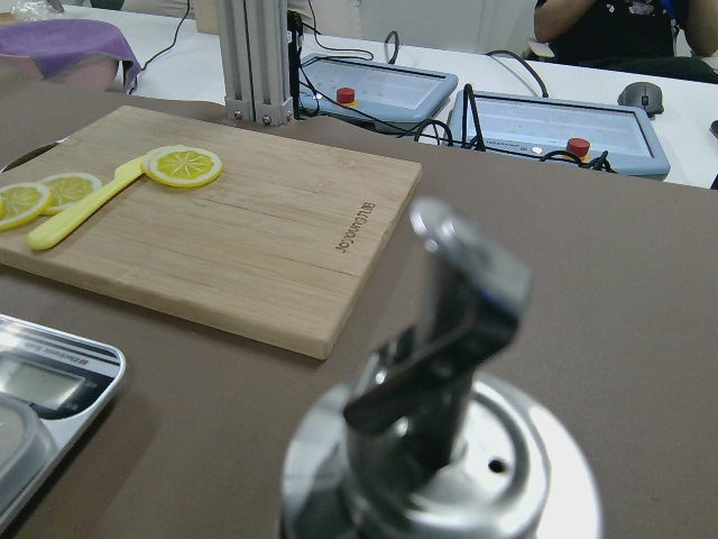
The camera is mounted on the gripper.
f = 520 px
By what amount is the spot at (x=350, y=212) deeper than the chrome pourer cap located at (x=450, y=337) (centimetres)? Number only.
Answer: 27.1
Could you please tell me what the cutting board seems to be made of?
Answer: Light-coloured wood
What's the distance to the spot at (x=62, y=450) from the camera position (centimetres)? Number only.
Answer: 24.1
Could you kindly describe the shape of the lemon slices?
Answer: Round and flat
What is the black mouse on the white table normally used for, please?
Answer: Controlling a computer's pointer
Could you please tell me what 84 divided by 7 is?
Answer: 84 divided by 7 is 12.
